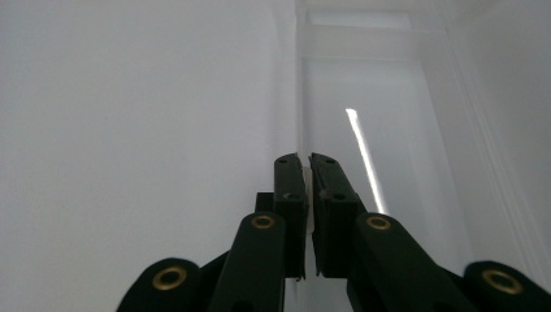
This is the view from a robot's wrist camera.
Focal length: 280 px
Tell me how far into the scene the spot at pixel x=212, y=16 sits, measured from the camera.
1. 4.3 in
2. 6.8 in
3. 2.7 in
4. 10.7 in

2

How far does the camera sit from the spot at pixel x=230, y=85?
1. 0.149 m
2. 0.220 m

1

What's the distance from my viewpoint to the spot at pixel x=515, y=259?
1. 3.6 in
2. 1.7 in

1

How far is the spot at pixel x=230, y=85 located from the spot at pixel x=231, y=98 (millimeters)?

9 mm

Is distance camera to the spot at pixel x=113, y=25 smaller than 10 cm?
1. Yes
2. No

2

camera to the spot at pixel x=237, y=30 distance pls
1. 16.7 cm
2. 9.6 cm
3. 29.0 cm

1

